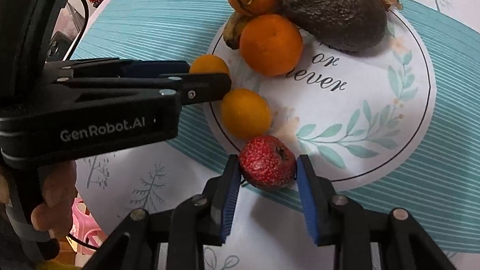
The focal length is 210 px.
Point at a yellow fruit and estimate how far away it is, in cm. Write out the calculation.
Pixel: (245, 113)
Opposite edges: (222, 121), (268, 105)
Size in pixels = √((268 − 222)² + (121 − 105)²) = 49 px
Actual size ≈ 3.2 cm
Depth = focal length × actual size / size in pixels = 210 × 3.2 / 49 = 13.7 cm
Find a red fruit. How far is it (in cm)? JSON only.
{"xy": [268, 164], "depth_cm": 10.4}
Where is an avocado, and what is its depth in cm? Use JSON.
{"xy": [339, 9], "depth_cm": 11.6}
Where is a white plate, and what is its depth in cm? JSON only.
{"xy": [358, 115], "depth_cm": 13.6}
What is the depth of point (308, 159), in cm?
11.0
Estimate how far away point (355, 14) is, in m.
0.114
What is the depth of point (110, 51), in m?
0.241
